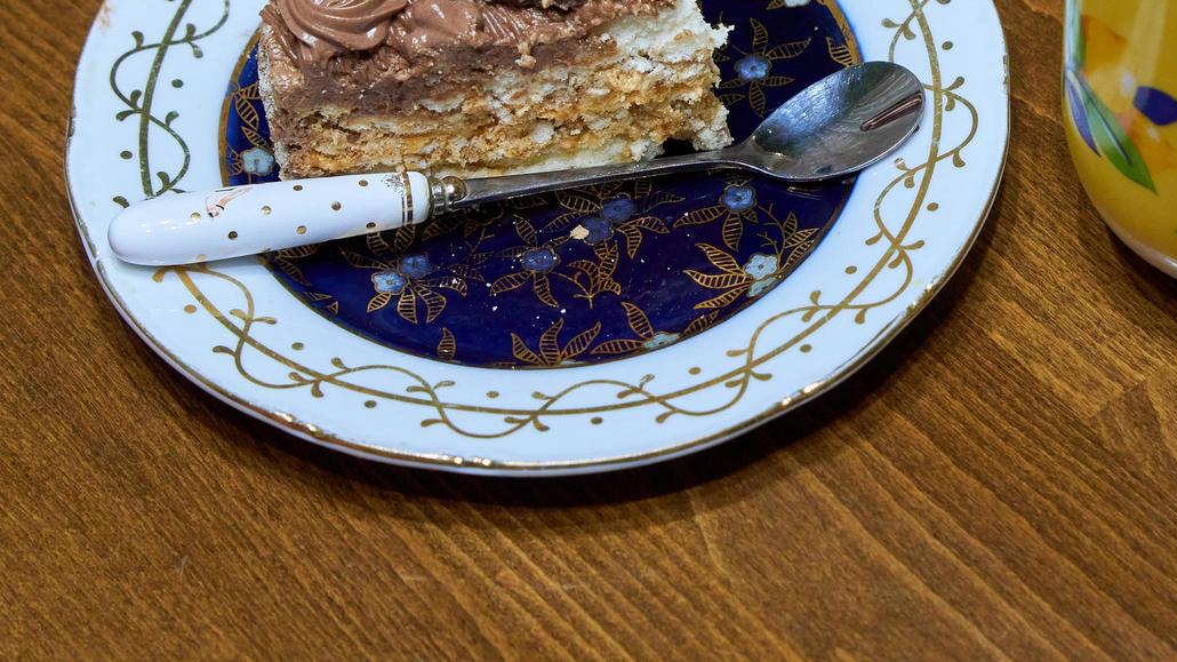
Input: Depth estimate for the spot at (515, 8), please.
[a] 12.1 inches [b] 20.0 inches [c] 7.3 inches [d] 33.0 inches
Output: [b] 20.0 inches
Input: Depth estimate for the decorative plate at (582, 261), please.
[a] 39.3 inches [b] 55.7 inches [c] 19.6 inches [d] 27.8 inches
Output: [c] 19.6 inches
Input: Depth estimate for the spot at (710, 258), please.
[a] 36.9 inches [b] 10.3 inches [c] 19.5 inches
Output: [c] 19.5 inches
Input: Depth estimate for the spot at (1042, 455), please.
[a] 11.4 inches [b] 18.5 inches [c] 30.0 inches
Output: [b] 18.5 inches
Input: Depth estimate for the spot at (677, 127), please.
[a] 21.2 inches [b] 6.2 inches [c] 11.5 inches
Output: [a] 21.2 inches
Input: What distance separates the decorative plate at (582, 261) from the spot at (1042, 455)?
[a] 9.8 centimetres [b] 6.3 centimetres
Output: [a] 9.8 centimetres
